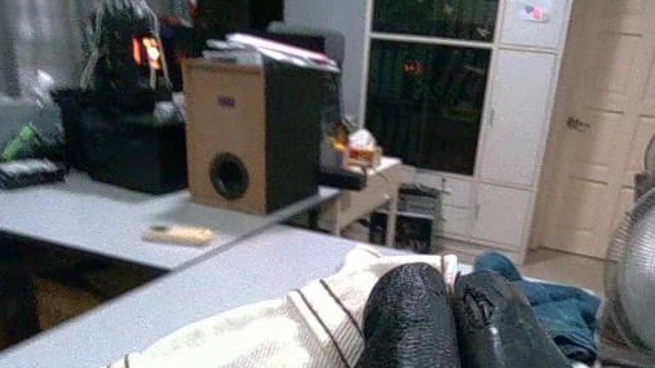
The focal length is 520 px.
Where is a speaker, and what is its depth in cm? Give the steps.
Location: (255, 167)
Opposite edges: (251, 212), (254, 66)
Apparent span = √((254 - 251)² + (212 - 66)²) = 146 px
Physical span ≈ 32.3 cm
Distance from the camera = focal length × physical span / apparent span = 520 × 32.3 / 146 = 115.0 cm
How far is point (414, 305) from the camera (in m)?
0.078
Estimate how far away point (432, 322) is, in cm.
7.4
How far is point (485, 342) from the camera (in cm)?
7.0
